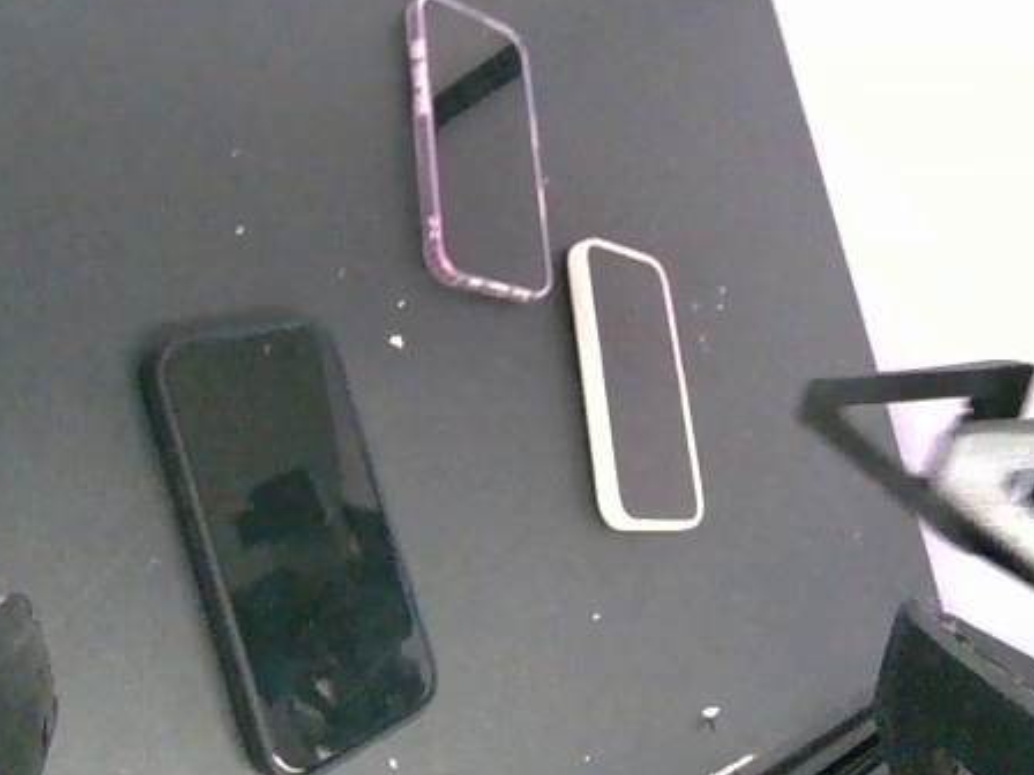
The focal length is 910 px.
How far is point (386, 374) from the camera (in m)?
0.37
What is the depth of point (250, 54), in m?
0.37
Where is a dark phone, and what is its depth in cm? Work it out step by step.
Location: (305, 589)
Edges: (229, 324), (353, 751)
Size in the image = √((353 − 229)² + (751 − 324)²) = 445 px
Physical size ≈ 15.3 cm
Distance = focal length × physical size / size in the image = 910 × 15.3 / 445 = 31.3 cm
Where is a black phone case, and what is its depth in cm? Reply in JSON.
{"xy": [255, 732], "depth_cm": 28.5}
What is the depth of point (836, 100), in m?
0.83
